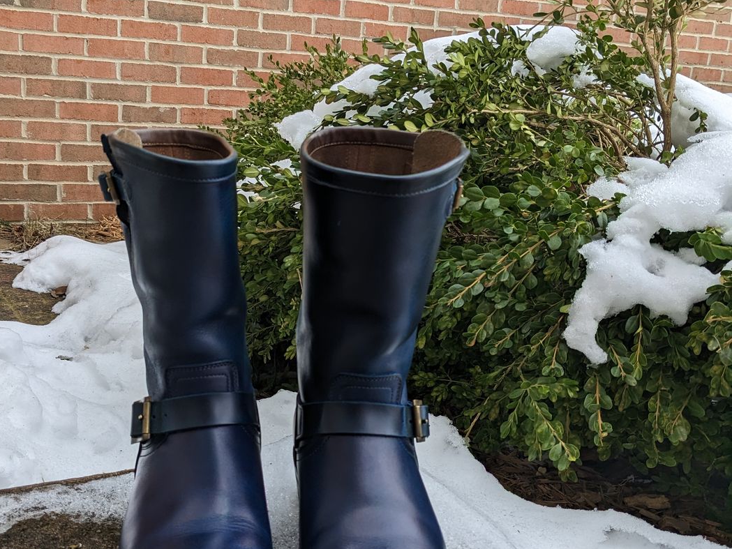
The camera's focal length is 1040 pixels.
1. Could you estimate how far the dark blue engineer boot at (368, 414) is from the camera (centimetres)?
Depth: 78.6 centimetres.
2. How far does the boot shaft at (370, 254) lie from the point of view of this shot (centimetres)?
Roughly 74.3 centimetres.
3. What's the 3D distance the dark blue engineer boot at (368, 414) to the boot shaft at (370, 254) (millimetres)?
Best guess: 125 millimetres.
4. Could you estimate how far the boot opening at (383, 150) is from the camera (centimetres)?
83.7 centimetres, roughly.
